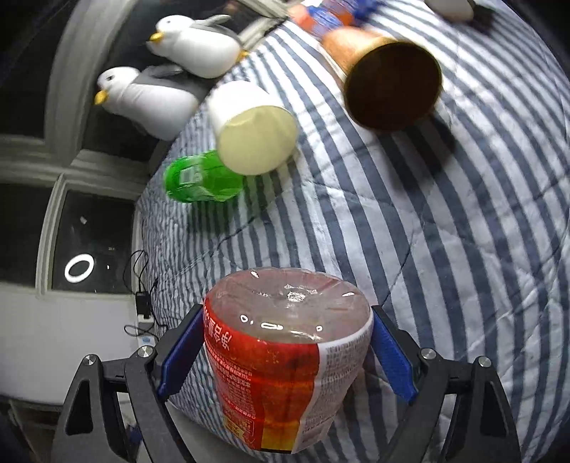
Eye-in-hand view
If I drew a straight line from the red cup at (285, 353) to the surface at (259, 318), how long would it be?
0.7 inches
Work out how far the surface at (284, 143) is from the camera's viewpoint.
7.3 inches
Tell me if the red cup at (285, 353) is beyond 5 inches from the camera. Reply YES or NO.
NO
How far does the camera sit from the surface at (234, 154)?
6.9 inches
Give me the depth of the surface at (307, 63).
7.7 inches
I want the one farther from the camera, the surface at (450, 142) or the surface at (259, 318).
the surface at (450, 142)
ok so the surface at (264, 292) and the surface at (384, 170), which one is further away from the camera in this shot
the surface at (384, 170)
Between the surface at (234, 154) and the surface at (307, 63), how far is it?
6.3 inches
